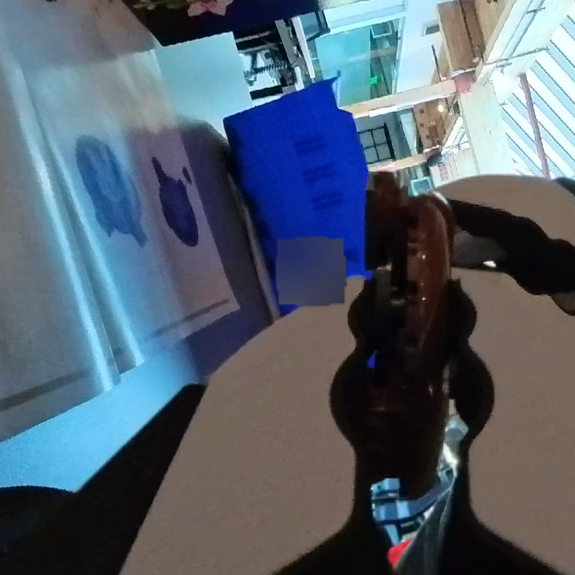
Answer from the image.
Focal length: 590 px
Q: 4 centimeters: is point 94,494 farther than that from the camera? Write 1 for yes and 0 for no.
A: 1
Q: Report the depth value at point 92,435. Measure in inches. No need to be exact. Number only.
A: 7
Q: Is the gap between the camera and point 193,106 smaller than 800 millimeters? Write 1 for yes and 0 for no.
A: 1
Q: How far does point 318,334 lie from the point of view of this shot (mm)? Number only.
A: 108
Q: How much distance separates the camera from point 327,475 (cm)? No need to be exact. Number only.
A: 8
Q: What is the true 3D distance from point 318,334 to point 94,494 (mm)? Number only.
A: 44
